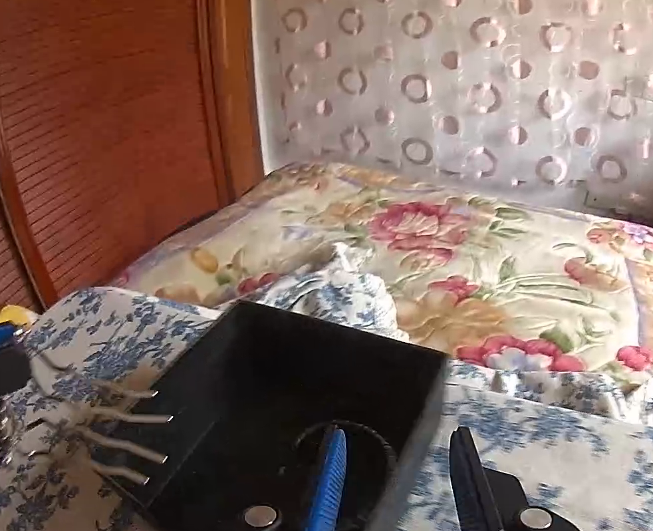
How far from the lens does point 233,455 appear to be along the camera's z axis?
7.89 inches

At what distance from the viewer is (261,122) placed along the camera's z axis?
226.1 cm

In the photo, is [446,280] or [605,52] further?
[605,52]

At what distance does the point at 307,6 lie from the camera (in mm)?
1811

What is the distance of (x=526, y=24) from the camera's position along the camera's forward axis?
1.418m

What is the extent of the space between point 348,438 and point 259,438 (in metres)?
0.050

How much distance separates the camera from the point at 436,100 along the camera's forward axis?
1.785 m

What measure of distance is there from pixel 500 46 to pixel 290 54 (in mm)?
1051

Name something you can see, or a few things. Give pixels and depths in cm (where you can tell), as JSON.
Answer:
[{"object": "bangle", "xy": [380, 446]}, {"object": "blue-flowered cloth", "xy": [598, 489], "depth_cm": 15.2}]

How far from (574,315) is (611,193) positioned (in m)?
1.277

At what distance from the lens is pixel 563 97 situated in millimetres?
1494

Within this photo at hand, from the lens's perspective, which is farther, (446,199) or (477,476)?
(446,199)

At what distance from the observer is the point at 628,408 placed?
0.443 metres

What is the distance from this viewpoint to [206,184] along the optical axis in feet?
4.208

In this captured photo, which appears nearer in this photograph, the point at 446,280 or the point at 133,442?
the point at 133,442

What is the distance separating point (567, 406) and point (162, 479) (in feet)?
1.600

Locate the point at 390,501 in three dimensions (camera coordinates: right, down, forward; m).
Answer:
(0.021, 0.085, 0.129)

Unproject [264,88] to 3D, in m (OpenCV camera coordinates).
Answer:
(-0.372, -0.997, 2.147)
